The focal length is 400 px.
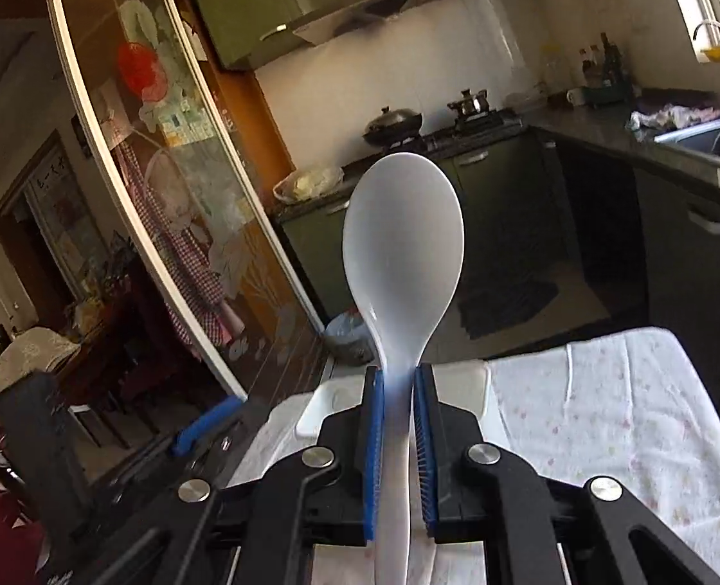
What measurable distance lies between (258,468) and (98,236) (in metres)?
3.19

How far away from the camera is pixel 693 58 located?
80.8cm

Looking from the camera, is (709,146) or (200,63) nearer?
(709,146)

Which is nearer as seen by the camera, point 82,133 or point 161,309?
point 161,309

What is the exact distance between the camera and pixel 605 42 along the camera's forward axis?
1.22 m

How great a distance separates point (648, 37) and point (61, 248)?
448.7 cm

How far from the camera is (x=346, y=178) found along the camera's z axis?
2.01 metres

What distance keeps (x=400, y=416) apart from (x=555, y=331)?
64.01 inches

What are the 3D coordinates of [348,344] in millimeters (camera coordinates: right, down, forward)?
(-58, 252, 1902)

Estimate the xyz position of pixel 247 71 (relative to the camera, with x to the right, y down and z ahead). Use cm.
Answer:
(-69.2, -130.1, 203.3)

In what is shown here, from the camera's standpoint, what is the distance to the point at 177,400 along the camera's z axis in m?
2.39

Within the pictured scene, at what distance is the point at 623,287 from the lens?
1.11m

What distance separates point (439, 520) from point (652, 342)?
1.492ft

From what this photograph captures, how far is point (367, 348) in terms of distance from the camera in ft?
6.29

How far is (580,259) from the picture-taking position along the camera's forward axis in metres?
1.56

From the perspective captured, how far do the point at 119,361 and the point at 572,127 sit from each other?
9.244ft

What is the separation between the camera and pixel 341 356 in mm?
2003

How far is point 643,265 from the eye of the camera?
2.920ft

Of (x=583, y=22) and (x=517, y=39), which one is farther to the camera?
(x=517, y=39)

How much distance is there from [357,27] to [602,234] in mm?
1714

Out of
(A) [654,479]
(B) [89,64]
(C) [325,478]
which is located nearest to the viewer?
(C) [325,478]

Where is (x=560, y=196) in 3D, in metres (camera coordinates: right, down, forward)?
(0.862, -0.417, 1.526)

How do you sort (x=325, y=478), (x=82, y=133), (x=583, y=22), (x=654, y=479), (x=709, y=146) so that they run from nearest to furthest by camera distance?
(x=325, y=478) → (x=654, y=479) → (x=709, y=146) → (x=583, y=22) → (x=82, y=133)
